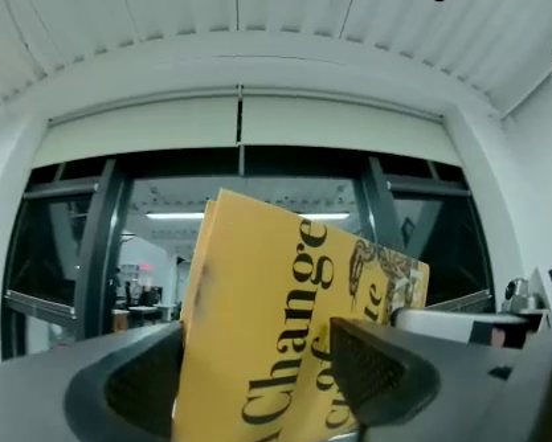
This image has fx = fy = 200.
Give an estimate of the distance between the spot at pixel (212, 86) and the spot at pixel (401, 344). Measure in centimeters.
I'd say 154.0 centimeters.
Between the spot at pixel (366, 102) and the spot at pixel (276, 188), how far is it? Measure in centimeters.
Estimated: 205.0 centimeters.
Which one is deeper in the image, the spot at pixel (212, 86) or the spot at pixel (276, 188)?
The more distant is the spot at pixel (276, 188).
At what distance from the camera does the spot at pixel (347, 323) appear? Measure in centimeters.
Estimated at 10.4 centimeters.
